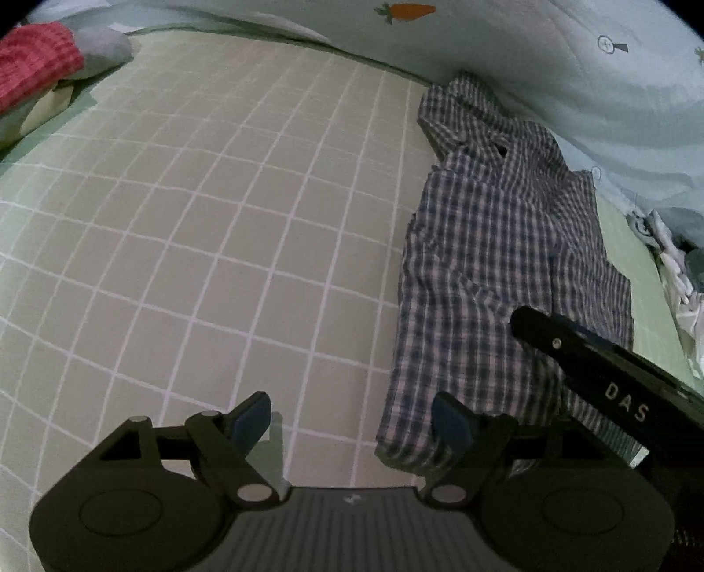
<question>What depth would a depth sensor at the camera report for the spot at (x=522, y=197), in inches?</question>
<answer>10.8</answer>
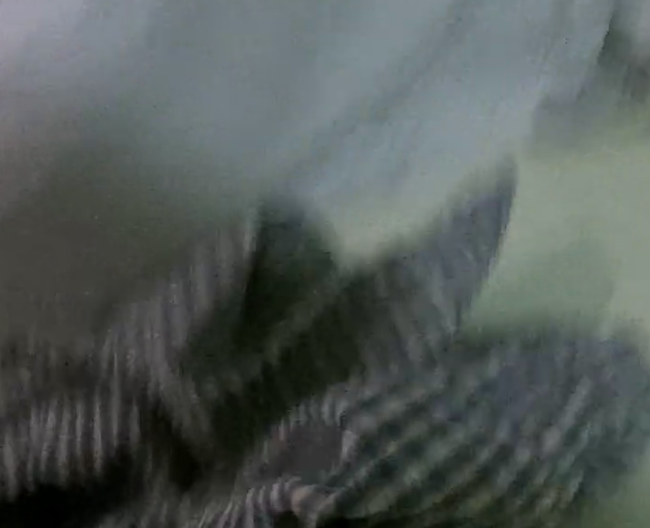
<question>What depth would a depth sensor at the camera report for the spot at (x=238, y=133), in inches?</question>
<answer>16.1</answer>
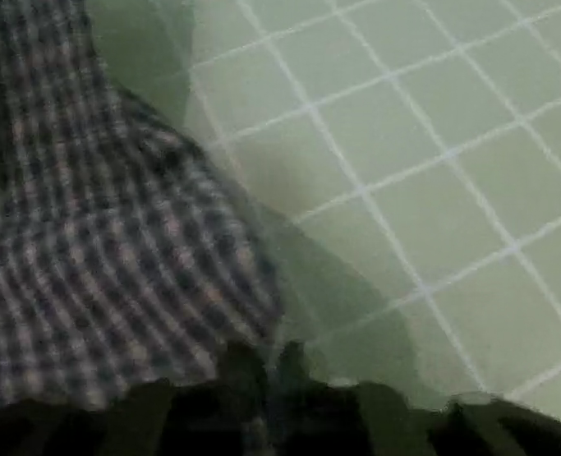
<question>What depth would a depth sensor at the camera report for the spot at (x=535, y=136), in inches?</question>
<answer>9.0</answer>
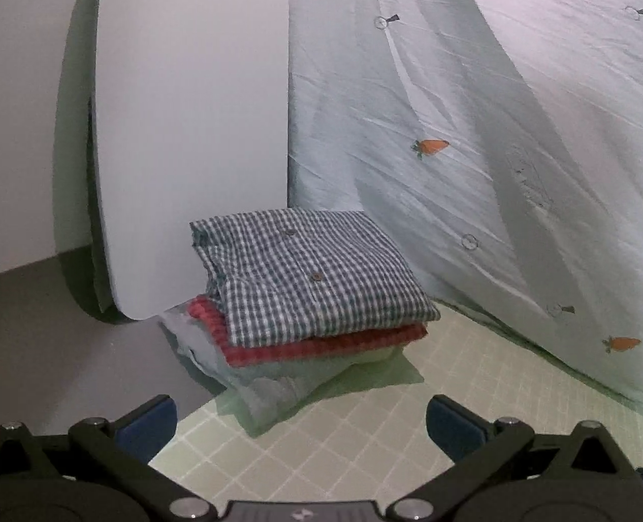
<question>What depth would a depth sensor at the camera report for the spot at (x=9, y=442), in inches?</question>
<answer>2.4</answer>
